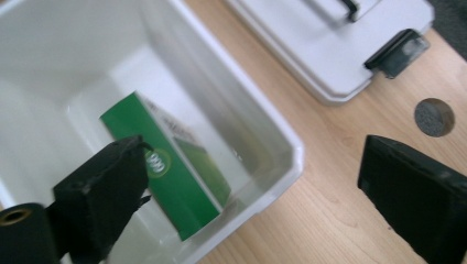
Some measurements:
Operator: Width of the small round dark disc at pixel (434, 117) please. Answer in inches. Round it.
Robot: 2 inches
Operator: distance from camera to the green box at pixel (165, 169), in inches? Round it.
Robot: 6 inches
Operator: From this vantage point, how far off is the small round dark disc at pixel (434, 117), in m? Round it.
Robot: 0.29 meters
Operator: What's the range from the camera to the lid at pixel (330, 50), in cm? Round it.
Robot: 28 centimeters
